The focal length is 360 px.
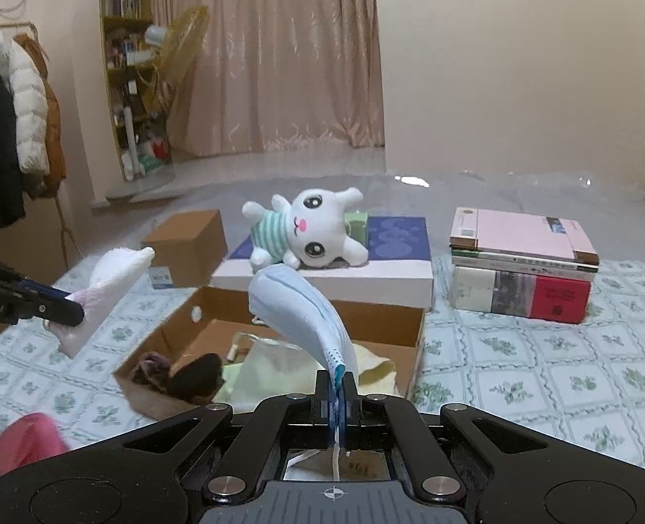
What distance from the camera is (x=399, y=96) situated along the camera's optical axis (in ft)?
3.975

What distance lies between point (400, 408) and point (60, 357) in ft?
2.086

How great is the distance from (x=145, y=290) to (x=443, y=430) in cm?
71.4

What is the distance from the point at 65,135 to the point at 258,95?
1.112 m

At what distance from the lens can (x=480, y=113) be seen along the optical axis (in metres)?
1.173

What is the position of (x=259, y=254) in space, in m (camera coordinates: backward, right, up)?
(-0.573, -0.099, 0.012)

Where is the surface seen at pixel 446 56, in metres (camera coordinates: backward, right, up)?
(-1.108, 0.433, 0.745)

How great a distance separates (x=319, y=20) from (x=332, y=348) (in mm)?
2135

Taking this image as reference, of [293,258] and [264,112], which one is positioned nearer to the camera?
[293,258]

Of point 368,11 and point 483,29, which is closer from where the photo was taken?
point 483,29

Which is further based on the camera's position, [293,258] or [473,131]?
[473,131]

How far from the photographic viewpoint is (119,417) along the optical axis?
0.386 metres

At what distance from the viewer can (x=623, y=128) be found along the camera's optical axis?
1.033m

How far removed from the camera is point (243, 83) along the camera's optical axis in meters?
1.964

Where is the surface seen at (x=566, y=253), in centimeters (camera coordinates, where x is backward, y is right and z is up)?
(-45.3, 35.8, 2.0)

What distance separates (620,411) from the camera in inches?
11.75

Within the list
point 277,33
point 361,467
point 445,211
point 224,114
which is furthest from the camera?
point 224,114

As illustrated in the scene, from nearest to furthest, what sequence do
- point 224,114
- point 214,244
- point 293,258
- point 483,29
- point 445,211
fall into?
point 293,258 < point 214,244 < point 445,211 < point 483,29 < point 224,114

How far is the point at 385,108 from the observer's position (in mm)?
1243

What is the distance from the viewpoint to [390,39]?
112.0 centimetres

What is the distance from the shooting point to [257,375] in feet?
1.220

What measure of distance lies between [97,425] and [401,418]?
0.457 meters

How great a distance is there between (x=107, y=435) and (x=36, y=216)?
1.457 metres
